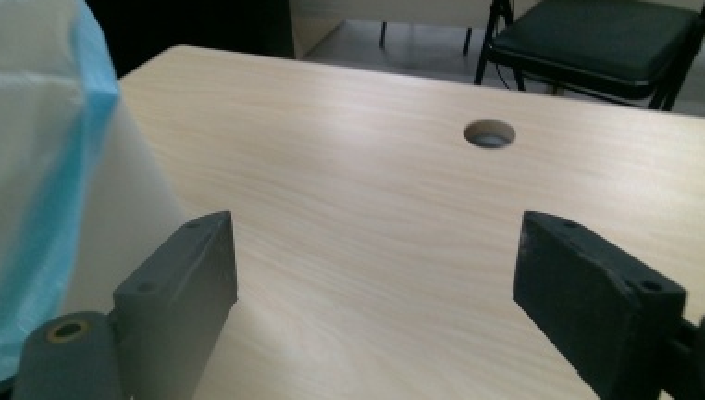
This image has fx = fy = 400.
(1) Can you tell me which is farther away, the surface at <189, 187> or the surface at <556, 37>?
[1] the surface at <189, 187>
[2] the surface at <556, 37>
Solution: 2
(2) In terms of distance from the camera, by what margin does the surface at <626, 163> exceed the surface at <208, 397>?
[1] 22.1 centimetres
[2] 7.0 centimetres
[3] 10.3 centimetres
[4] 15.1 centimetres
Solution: 3
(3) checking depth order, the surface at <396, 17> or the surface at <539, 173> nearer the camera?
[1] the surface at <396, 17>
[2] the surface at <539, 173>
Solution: 2
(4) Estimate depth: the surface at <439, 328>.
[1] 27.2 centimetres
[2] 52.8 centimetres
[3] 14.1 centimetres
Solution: 1
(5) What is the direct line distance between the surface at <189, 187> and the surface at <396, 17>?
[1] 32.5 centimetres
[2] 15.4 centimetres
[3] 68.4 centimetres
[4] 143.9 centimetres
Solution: 4
